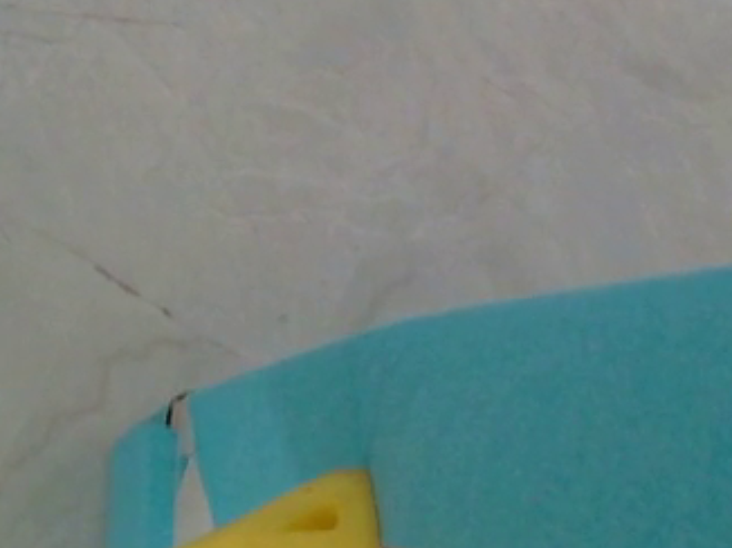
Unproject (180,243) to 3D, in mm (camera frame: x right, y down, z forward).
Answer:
(-37, -6, 178)

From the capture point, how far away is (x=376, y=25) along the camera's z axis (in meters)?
0.224

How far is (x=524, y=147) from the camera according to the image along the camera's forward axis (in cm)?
23.9

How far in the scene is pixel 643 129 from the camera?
0.269 m

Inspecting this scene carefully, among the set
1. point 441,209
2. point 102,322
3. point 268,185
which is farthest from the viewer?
point 441,209

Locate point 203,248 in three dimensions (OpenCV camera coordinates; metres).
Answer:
(-0.033, -0.006, 0.180)

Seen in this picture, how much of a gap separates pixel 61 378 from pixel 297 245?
0.187 ft

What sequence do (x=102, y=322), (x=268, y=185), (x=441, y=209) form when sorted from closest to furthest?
1. (x=102, y=322)
2. (x=268, y=185)
3. (x=441, y=209)

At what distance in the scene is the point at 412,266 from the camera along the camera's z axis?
0.677ft

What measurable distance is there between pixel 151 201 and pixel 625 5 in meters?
0.184

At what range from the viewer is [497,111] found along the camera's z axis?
23.8 cm

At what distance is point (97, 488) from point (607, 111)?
0.181 m

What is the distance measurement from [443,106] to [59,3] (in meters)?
0.098

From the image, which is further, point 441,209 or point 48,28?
point 441,209

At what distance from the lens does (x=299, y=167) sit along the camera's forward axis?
19.9 cm

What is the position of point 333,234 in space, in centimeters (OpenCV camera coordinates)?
(-0.7, -0.9, 19.8)

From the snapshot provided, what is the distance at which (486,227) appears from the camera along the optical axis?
222mm

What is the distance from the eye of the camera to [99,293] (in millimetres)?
167

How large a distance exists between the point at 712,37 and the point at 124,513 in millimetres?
258

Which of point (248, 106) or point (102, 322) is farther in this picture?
point (248, 106)

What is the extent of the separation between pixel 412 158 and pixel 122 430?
96 mm

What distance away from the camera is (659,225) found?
25.8 centimetres
